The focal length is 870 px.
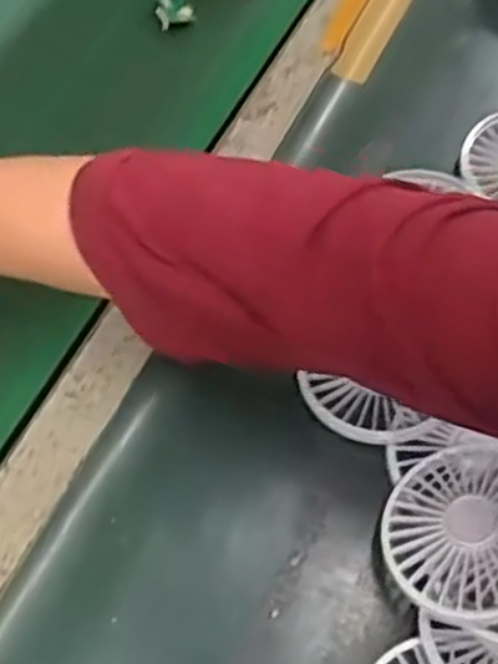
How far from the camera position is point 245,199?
1.254ft

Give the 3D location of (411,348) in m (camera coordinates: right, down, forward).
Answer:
(0.062, 0.006, 0.328)

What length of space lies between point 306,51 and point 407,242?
0.273 meters

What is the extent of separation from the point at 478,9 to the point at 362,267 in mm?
316

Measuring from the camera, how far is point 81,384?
1.538 ft

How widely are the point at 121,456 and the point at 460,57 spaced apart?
335 mm

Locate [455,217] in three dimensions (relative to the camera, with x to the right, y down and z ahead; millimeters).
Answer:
(78, -44, 327)

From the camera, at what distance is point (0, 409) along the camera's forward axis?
1.832ft

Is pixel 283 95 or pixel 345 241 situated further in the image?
pixel 283 95

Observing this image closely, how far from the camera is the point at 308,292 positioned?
1.189ft

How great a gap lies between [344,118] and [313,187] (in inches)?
8.27

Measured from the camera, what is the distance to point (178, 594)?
0.447 metres

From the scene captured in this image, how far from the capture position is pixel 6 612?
0.422 meters

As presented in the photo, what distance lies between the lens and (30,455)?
458mm

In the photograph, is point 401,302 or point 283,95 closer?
point 401,302

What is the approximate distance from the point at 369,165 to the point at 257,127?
7.5cm

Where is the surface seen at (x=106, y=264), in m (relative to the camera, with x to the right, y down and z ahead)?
(-0.066, -0.032, 0.399)

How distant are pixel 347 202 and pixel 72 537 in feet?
0.709

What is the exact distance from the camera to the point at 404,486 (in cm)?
43.8

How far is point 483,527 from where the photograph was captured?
40.1cm
